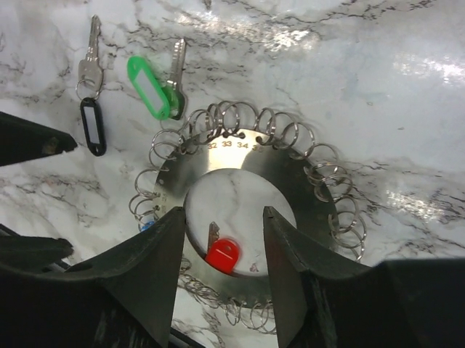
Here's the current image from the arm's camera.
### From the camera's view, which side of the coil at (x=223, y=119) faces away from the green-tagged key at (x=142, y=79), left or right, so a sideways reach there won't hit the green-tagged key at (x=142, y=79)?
right

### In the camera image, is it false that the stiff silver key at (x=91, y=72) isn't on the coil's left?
yes

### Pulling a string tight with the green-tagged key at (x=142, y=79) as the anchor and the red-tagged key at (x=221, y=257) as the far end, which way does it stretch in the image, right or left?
right

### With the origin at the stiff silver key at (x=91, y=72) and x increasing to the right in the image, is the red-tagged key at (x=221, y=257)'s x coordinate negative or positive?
positive

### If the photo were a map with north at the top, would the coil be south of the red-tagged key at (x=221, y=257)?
no

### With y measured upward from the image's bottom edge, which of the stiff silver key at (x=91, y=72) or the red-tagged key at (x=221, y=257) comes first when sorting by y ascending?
the red-tagged key

